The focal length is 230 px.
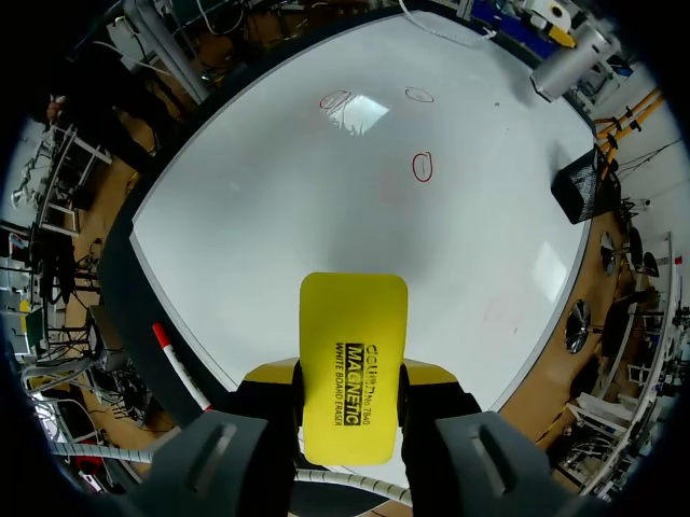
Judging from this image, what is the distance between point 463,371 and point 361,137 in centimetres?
29.1

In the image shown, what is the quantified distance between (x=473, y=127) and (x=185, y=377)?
1.686ft

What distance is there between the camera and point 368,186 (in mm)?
233

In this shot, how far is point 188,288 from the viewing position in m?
0.229

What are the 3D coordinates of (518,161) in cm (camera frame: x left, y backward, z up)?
(-23.6, -23.1, 14.5)

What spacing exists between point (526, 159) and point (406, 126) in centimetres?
18.8

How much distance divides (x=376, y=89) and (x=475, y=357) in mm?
365

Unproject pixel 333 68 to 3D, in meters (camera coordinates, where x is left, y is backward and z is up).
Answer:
(0.026, -0.260, 0.309)

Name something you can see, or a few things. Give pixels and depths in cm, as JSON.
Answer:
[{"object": "eraser", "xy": [354, 355], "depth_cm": 8.8}]

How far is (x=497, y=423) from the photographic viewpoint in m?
0.044

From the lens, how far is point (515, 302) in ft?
0.694

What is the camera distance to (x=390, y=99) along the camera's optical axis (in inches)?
9.74

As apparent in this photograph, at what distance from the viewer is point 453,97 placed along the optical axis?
246 millimetres

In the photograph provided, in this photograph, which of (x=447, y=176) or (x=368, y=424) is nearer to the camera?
(x=368, y=424)

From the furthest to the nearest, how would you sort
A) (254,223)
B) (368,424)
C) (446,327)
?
(254,223), (446,327), (368,424)

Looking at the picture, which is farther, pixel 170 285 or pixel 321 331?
pixel 170 285

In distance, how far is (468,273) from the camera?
8.59 inches

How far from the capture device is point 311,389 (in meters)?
0.085
